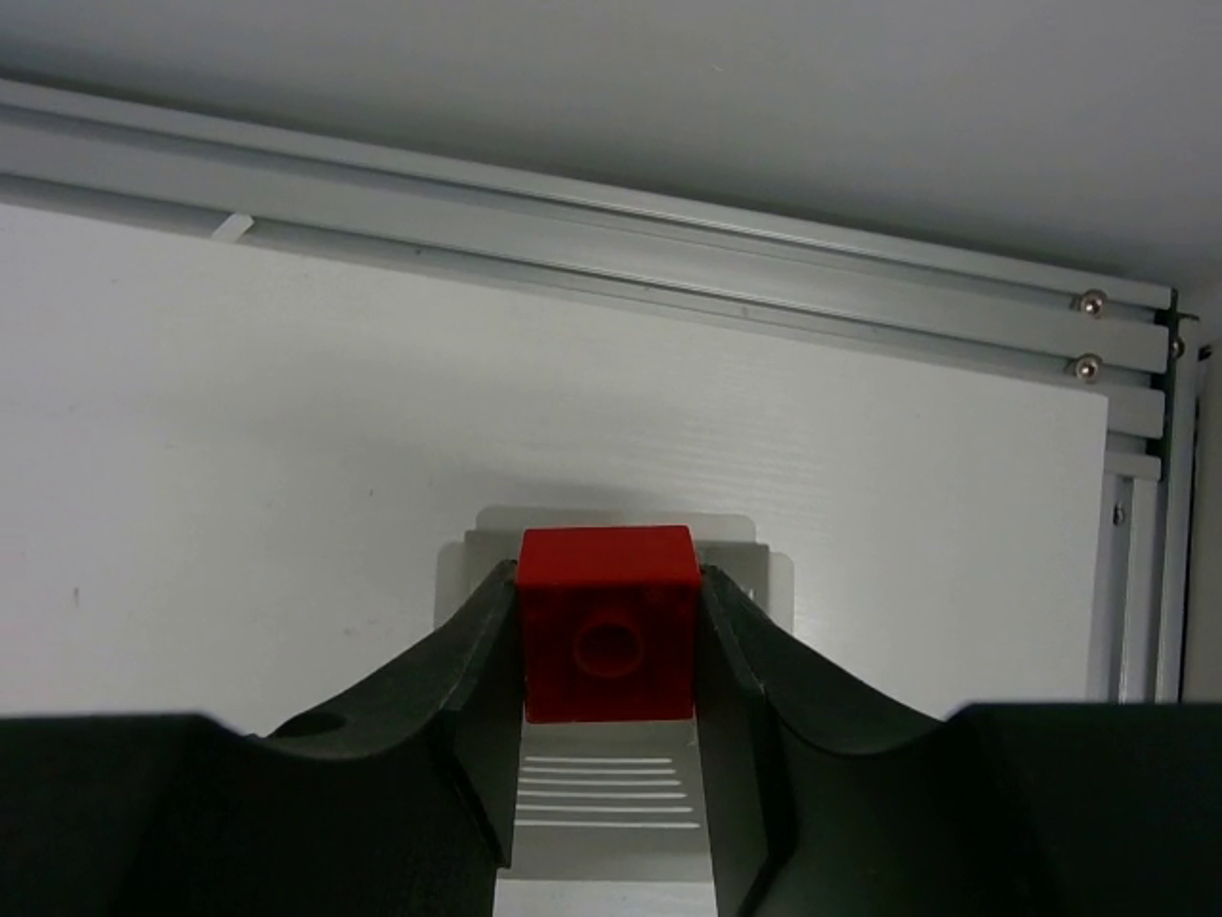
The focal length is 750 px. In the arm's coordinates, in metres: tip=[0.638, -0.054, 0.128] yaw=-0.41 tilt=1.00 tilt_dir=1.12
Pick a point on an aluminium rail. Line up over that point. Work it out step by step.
Aluminium rail: at (573, 220)
Where the gripper would land: (610, 577)
Error right in the image ≈ -0.008 m
Error up in the image ≈ 0.145 m
Image right, in the arm's axes = (cos(yaw), sin(yaw)) = (cos(-0.41), sin(-0.41)) = (0.917, -0.399)
Image up, in the arm's axes = (-sin(yaw), cos(yaw)) = (0.399, 0.917)
Move = error right · image right + error up · image up = -0.008 · (0.917, -0.399) + 0.145 · (0.399, 0.917) = (0.051, 0.136) m
Target = tip + move = (0.638, -0.054) + (0.051, 0.136) = (0.689, 0.082) m
Distance to move = √(0.051² + 0.136²) = 0.145 m
Lined up before moving (within 0.02 m)? 0.145 ≥ 0.02, so no
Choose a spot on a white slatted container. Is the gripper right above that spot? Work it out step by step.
White slatted container: at (615, 820)
Where the gripper would land: (610, 577)
Error right in the image ≈ 0.002 m
Error up in the image ≈ -0.060 m
Image right, in the arm's axes = (cos(yaw), sin(yaw)) = (cos(-0.41), sin(-0.41)) = (0.917, -0.399)
Image up, in the arm's axes = (-sin(yaw), cos(yaw)) = (0.399, 0.917)
Move = error right · image right + error up · image up = 0.002 · (0.917, -0.399) + (-0.060) · (0.399, 0.917) = (-0.022, -0.056) m
Target = tip + move = (0.638, -0.054) + (-0.022, -0.056) = (0.616, -0.110) m
Distance to move = √((-0.022)² + (-0.056)²) = 0.060 m
Lined up (within 0.02 m)? 0.060 ≥ 0.02, so no
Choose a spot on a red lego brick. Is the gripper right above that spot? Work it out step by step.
Red lego brick: at (608, 621)
Where the gripper would land: (610, 577)
Error right in the image ≈ -0.001 m
Error up in the image ≈ -0.007 m
Image right, in the arm's axes = (cos(yaw), sin(yaw)) = (cos(-0.41), sin(-0.41)) = (0.917, -0.399)
Image up, in the arm's axes = (-sin(yaw), cos(yaw)) = (0.399, 0.917)
Move = error right · image right + error up · image up = -0.001 · (0.917, -0.399) + (-0.007) · (0.399, 0.917) = (-0.004, -0.006) m
Target = tip + move = (0.638, -0.054) + (-0.004, -0.006) = (0.634, -0.060) m
Distance to move = √((-0.004)² + (-0.006)²) = 0.007 m
Lined up (within 0.02 m)? 0.007 < 0.02, so yes
